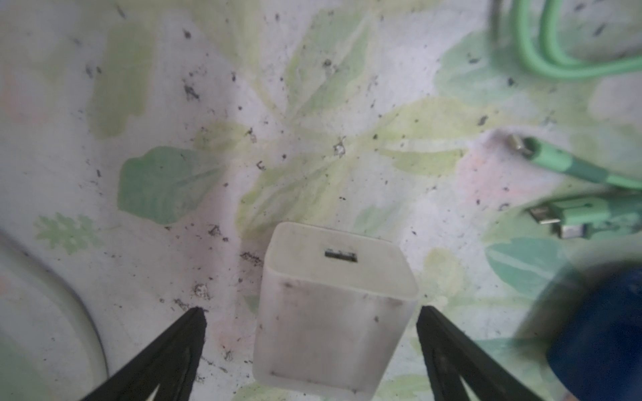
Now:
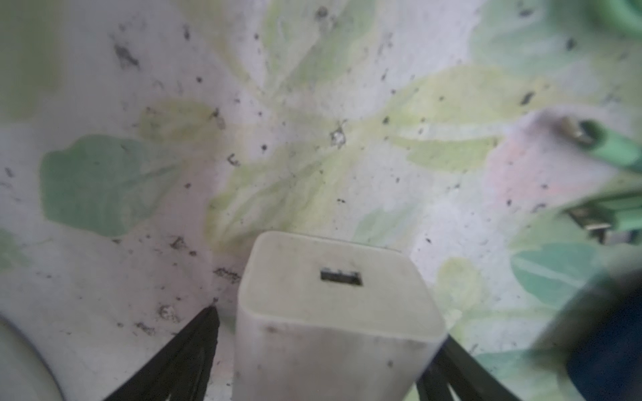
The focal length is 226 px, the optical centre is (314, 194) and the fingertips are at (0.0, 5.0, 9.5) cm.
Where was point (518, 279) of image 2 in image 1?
[494, 269]
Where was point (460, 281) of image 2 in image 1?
[444, 270]
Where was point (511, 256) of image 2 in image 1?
[485, 248]
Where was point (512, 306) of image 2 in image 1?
[492, 295]
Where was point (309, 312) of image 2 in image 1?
[315, 274]
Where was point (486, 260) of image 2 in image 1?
[464, 251]
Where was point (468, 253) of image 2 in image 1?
[448, 245]
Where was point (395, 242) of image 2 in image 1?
[387, 233]
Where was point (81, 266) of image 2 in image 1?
[138, 248]
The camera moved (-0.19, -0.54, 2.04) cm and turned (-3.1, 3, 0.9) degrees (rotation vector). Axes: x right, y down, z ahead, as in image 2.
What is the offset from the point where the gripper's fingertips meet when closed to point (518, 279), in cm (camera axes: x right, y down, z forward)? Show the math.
Match in image 1: (494, 269)
Lens distortion: small
Without the rotation = (494, 269) rotated by (3.1, -3, -0.9) degrees = (474, 250)
Shift in x = 474 − 518 = -44 px
Pixels from centre = 474 − 314 = 160 px
Depth = (focal length × move right − pixels from centre × move ahead) ÷ shift = (226 × (-0.19) − 160 × 2.04) ÷ (-44) = (-42.94 − 326.4) ÷ (-44) = -369.34 ÷ (-44) = 8.4 cm
Right of the camera ≈ 7.6 cm
Down from the camera ≈ 3.0 cm
From the fingertips = (right, down, depth) − fingertips = (7.6, 3.0, 8.4) − (0.0, 5.0, 9.5) = (7.6, -2.0, -1.1) cm
Is that point where the fingertips would close? no
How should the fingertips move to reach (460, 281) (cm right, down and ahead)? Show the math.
Match in image 1: (444, 270)
Lens distortion: small
Without the rotation = (444, 270) rotated by (3.1, -3, -0.9) degrees = (428, 253)
Shift in x = 428 − 460 = -32 px
Pixels from centre = 428 − 314 = 114 px
Depth = (focal length × move right − pixels from centre × move ahead) ÷ shift = (226 × (-0.19) − 114 × 2.04) ÷ (-32) = (-42.94 − 232.56) ÷ (-32) = -275.5 ÷ (-32) = 8.6 cm
Right of the camera ≈ 5.6 cm
Down from the camera ≈ 3.1 cm
From the fingertips = (right, down, depth) − fingertips = (5.6, 3.1, 8.6) − (0.0, 5.0, 9.5) = (5.6, -1.9, -0.9) cm
Is that point where the fingertips would close? no
